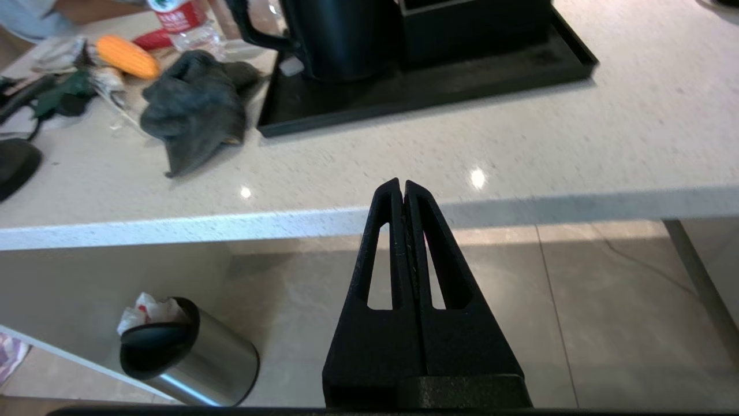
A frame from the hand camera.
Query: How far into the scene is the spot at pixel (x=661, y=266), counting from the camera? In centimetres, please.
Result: 107 cm.
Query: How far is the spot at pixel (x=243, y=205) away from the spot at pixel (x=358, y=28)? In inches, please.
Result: 9 in.
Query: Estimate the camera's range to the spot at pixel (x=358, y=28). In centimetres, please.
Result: 42 cm.
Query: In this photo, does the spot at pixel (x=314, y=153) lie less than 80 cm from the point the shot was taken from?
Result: Yes.
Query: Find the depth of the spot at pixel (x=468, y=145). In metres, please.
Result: 0.35 m.
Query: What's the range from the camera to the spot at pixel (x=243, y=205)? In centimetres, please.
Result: 36 cm.
